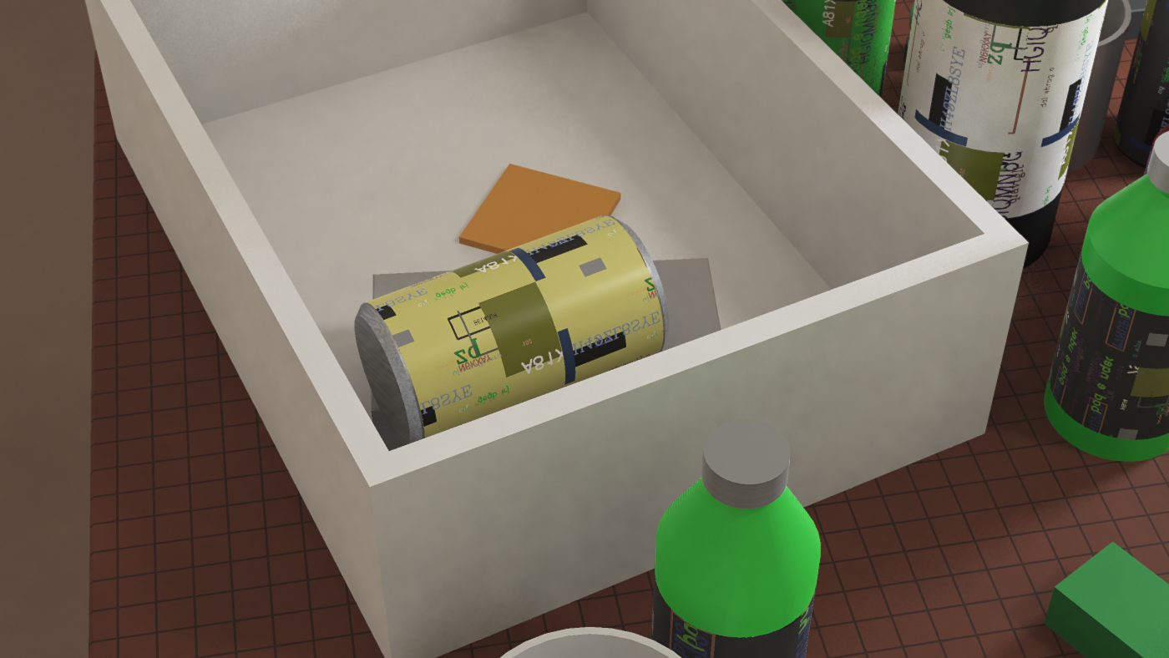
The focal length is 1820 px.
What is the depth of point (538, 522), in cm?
73.5
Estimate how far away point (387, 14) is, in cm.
102.6
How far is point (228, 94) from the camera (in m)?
1.011
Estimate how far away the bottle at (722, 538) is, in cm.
65.5
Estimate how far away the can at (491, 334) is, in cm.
77.7
